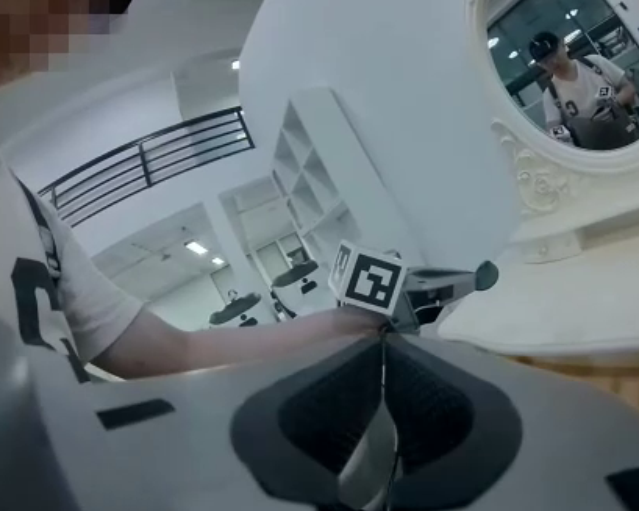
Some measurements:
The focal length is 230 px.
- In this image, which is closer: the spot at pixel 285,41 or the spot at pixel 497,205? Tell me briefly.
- That would be the spot at pixel 497,205.
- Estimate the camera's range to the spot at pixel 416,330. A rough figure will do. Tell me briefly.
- Somewhere near 27cm.
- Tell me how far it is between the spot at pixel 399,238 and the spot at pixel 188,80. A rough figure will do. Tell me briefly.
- The distance is about 453cm.
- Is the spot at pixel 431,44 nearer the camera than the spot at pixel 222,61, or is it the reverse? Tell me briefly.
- The spot at pixel 431,44 is closer.
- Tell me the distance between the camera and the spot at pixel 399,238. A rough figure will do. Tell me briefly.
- Its depth is about 115cm.
